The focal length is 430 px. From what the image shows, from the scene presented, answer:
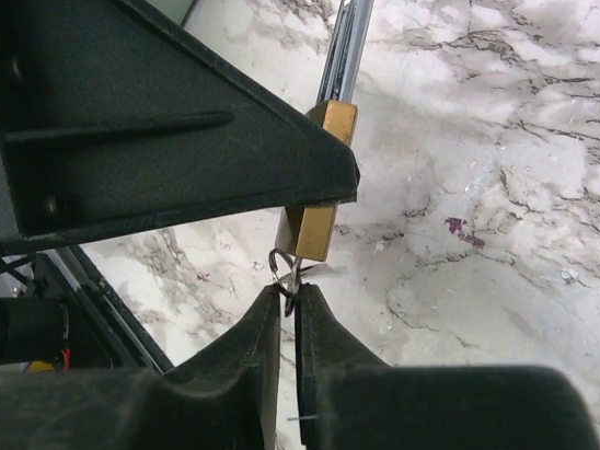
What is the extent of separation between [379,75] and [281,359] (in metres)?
0.199

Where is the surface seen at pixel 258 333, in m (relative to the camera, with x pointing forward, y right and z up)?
(0.098, -0.009, -0.025)

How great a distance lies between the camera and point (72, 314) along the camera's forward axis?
429 millimetres

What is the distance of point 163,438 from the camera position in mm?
39

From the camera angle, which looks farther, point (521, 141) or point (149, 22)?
point (521, 141)

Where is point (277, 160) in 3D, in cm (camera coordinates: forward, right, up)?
(11.0, -0.6, 1.6)

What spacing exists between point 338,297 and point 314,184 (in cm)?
17.2

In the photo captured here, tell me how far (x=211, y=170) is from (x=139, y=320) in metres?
0.316

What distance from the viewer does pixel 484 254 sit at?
0.226 metres

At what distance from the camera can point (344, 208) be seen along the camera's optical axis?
0.918 feet

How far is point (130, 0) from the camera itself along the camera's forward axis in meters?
0.097

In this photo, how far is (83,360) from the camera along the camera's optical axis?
0.412m

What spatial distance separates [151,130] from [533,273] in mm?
193

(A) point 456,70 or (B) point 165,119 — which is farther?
(A) point 456,70

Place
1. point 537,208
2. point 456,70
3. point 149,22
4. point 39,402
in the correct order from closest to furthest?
point 39,402 < point 149,22 < point 537,208 < point 456,70

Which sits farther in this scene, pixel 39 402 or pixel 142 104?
pixel 142 104

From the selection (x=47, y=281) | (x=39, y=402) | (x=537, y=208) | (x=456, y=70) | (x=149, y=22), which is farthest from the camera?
(x=47, y=281)

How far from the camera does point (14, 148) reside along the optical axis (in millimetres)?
90

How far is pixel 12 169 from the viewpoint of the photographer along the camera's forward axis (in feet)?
0.290

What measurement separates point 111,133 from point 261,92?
3.6 centimetres

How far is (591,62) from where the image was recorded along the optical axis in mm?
211

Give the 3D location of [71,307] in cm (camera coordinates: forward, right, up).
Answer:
(43.2, -23.0, -8.3)

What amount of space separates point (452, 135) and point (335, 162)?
159mm
